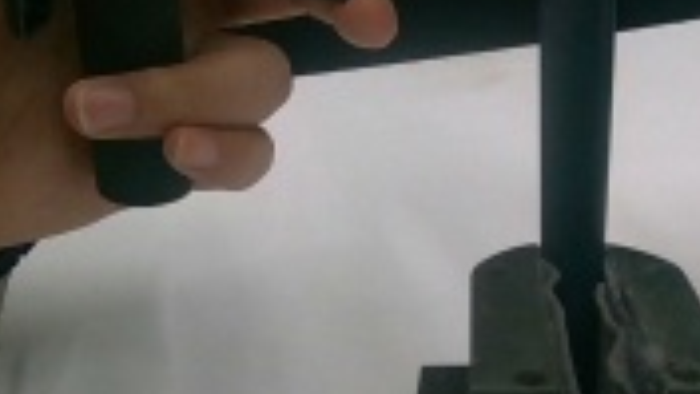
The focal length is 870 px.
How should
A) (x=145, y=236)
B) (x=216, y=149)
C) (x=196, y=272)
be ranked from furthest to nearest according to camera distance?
(x=145, y=236) > (x=196, y=272) > (x=216, y=149)

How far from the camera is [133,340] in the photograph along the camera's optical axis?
0.302m

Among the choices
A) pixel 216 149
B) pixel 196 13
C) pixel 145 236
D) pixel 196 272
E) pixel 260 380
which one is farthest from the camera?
pixel 145 236

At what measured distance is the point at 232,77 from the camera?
220 millimetres

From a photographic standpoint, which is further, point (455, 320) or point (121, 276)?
point (121, 276)

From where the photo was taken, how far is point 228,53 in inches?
8.77

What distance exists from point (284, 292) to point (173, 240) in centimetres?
6.3

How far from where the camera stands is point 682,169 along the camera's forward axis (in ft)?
1.194

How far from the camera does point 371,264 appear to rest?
32.6 cm

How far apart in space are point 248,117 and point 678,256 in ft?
0.560

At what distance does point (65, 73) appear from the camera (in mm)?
236

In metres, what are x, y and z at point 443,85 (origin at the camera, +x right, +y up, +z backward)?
(0.052, 0.060, -0.474)

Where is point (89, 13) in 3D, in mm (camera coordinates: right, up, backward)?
(-59, 42, -216)

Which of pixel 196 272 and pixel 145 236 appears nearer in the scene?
pixel 196 272

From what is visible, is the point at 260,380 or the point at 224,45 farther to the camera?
the point at 260,380

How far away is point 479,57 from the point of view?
19.96 inches

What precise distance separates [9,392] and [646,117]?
0.298 meters

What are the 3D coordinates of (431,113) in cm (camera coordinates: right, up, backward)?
(4.2, 4.2, -44.0)

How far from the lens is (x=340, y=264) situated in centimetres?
32.9

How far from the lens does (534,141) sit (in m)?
0.402

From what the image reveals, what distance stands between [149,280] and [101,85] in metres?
0.137

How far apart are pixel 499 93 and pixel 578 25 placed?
38.2 centimetres

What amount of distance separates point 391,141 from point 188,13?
0.629 ft
